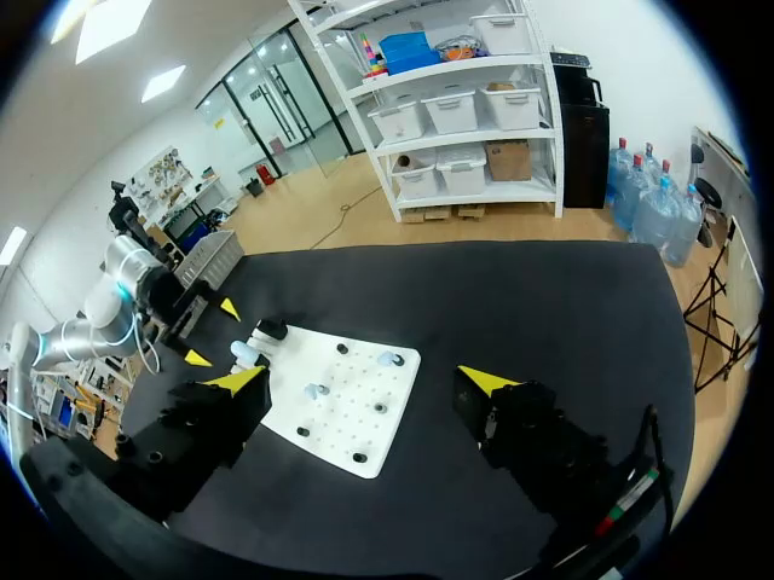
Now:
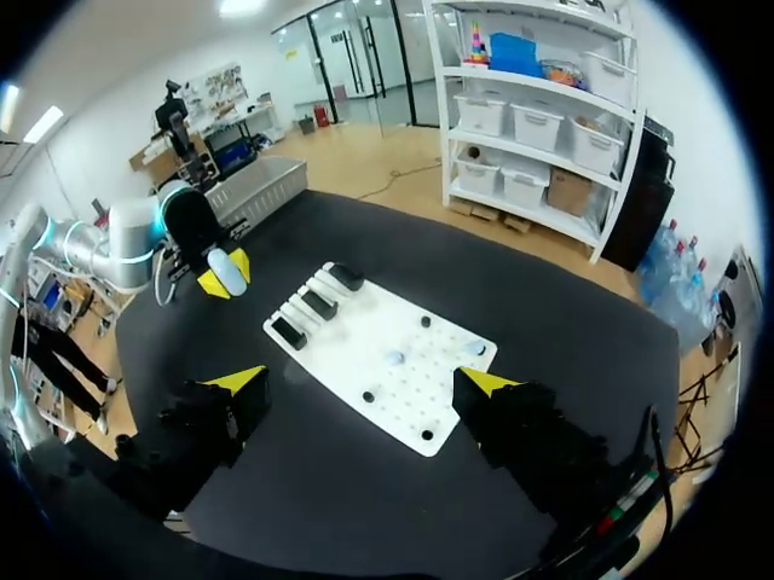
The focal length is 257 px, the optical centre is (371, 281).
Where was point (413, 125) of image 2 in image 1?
[350, 154]
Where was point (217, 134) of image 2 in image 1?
[173, 221]
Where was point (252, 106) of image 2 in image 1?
[198, 185]
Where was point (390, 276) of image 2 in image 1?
[313, 314]
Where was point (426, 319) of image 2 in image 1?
[341, 346]
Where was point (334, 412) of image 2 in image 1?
[283, 451]
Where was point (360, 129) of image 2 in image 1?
[304, 176]
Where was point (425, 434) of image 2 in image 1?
[356, 457]
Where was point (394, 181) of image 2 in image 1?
[346, 215]
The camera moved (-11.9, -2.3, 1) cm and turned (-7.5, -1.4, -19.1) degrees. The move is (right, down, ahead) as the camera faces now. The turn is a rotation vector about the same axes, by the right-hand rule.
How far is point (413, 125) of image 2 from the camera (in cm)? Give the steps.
Match in image 1: (350, 154)
Lens distortion: too large to triangulate
Depth by eye ≈ 310.2 cm
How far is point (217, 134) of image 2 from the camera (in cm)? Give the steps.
Match in image 1: (173, 221)
Lens distortion: too large to triangulate
Depth by eye ≈ 264.4 cm
